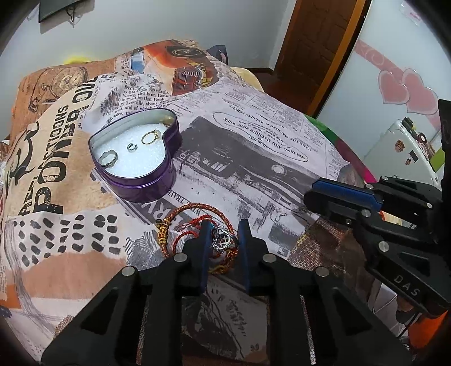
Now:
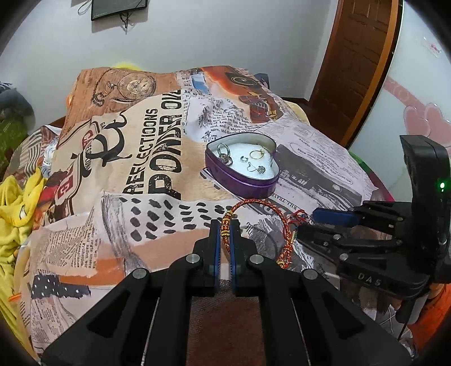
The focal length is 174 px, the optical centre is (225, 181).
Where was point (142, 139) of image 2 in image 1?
[48, 145]
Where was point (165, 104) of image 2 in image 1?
[76, 97]
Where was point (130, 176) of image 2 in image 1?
[27, 193]
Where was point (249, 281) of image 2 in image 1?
on the gripper
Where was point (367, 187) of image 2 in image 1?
[333, 162]
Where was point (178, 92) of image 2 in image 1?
[94, 79]
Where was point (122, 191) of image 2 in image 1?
[18, 213]
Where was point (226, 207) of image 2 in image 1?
[107, 218]
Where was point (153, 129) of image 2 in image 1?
[59, 130]
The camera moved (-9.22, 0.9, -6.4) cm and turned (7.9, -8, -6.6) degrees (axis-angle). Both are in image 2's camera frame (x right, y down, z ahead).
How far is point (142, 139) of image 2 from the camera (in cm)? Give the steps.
Same point in image 1: (48, 145)
Lens distortion: too large to triangulate
Depth ≈ 24.6 cm
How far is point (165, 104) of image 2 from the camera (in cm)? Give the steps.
Same point in image 1: (76, 97)
Lens distortion: too large to triangulate
Depth ≈ 30.5 cm
